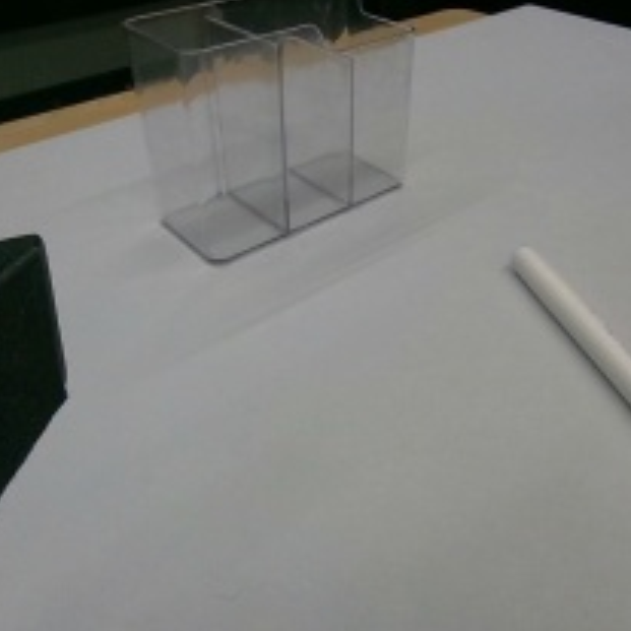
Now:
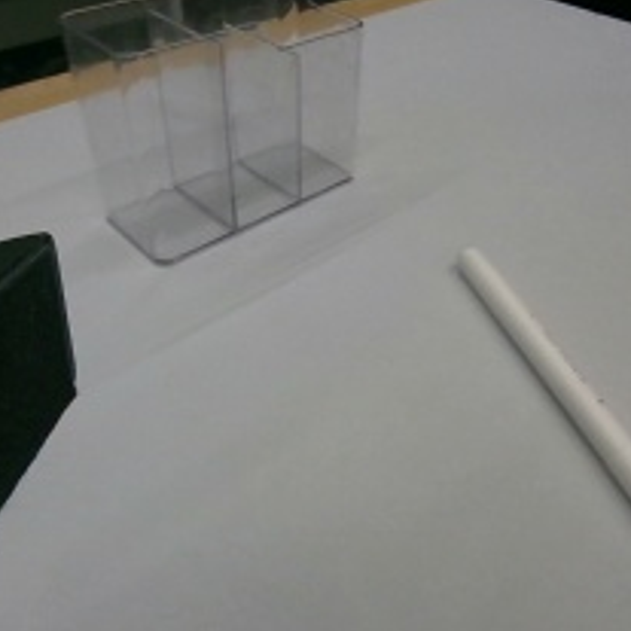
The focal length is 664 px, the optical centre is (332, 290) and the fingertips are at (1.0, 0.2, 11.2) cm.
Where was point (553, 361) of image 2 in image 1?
[616, 356]
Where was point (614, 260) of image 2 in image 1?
out of view
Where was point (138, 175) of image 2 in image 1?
[194, 180]
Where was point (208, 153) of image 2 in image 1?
[262, 161]
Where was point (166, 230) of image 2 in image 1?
[219, 232]
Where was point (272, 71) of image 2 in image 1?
[327, 79]
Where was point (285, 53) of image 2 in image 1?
[339, 56]
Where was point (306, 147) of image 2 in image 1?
[356, 156]
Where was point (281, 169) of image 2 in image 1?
[333, 176]
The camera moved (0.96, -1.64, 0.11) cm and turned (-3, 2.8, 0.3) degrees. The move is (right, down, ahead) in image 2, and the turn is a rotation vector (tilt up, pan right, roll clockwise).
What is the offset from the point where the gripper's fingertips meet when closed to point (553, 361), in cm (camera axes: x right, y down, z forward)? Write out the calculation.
In image 1: (616, 356)
Lens distortion: small
Without the rotation = (616, 356) rotated by (3, -2.8, -0.3) degrees = (578, 319)
Shift in y = 319 - 361 = -42 px
Pixels from centre = 319 - 290 = 29 px
Depth = (focal length * move down - pixels from centre * move ahead) / shift = (664 * (-1.64) - 29 * 0.11) / (-42) = (-1088.96 - 3.19) / (-42) = -1092.15 / (-42) = 26.0 cm
Right of the camera = (x - centre x) * depth / focal length = (553 - 332) * 26.0 / 664 = 8.7 cm
Down from the camera = (y - centre y) * depth / focal length = (361 - 290) * 26.0 / 664 = 2.8 cm
Offset = (right, down, depth) - fingertips = (8.7, 2.8, 26.0) - (1.0, 0.2, 11.2) = (7.7, 2.6, 14.8) cm
Between the fingers? no
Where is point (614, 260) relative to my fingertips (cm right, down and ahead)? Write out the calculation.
In image 1: out of view, so can't triangulate
Estimated depth ≈ 32.2 cm
Right of the camera = (x - centre x) * depth / focal length = (614 - 332) * 32.2 / 664 = 13.7 cm
Down from the camera = (y - centre y) * depth / focal length = (260 - 290) * 32.2 / 664 = -1.5 cm
Offset = (right, down, depth) - fingertips = (13.7, -1.5, 32.2) - (1.0, 0.2, 11.2) = (12.7, -1.7, 21.0) cm
Between the fingers? no
